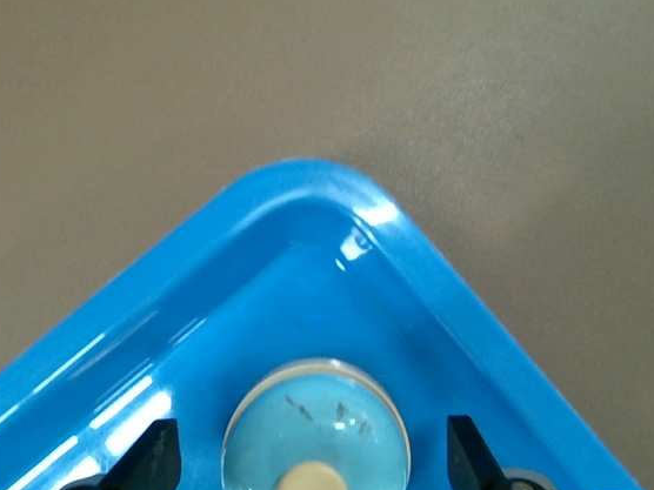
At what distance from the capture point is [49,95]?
0.610 ft

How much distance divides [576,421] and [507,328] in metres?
0.04

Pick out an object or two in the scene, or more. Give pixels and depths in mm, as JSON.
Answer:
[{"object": "blue bell", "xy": [315, 451], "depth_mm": 133}, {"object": "tray floor", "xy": [257, 294], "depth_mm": 174}]

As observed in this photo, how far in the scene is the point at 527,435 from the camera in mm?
143

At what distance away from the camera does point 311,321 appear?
0.17m

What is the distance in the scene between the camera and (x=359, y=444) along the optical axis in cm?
13.5

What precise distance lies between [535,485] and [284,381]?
0.254ft

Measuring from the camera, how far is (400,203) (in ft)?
0.58

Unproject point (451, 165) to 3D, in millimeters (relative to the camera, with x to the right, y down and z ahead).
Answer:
(49, -32, 180)

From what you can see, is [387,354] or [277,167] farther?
[387,354]

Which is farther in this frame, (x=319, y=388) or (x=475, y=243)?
(x=475, y=243)

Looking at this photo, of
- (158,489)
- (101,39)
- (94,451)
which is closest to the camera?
(158,489)

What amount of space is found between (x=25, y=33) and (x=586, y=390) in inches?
10.38

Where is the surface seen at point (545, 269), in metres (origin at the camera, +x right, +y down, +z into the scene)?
(0.086, 0.010, 0.175)

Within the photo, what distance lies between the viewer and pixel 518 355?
141mm

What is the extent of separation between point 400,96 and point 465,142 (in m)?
0.03

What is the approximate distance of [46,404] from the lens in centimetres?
14.3

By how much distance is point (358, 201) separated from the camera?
0.15m
